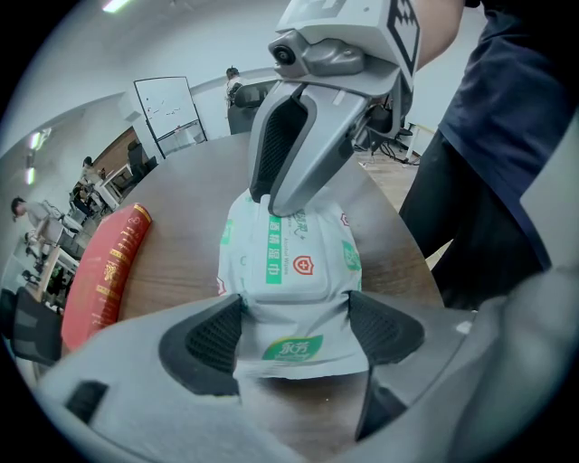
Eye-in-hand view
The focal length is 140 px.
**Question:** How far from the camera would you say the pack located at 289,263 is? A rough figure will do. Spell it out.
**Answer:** ten centimetres

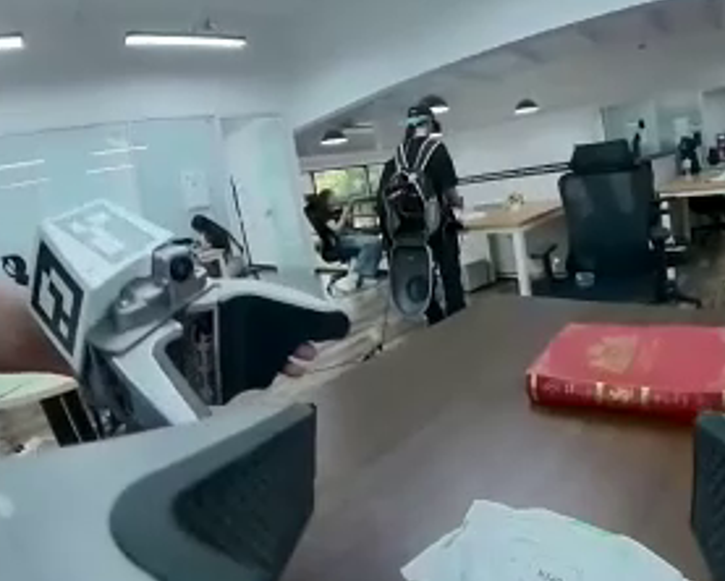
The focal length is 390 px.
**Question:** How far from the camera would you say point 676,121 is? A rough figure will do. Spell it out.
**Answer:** three hundred fifty-seven centimetres

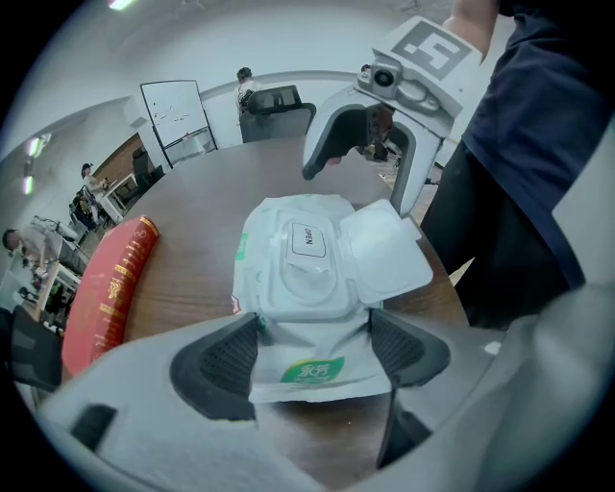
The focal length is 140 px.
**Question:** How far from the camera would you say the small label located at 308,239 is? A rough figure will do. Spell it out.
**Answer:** twelve centimetres

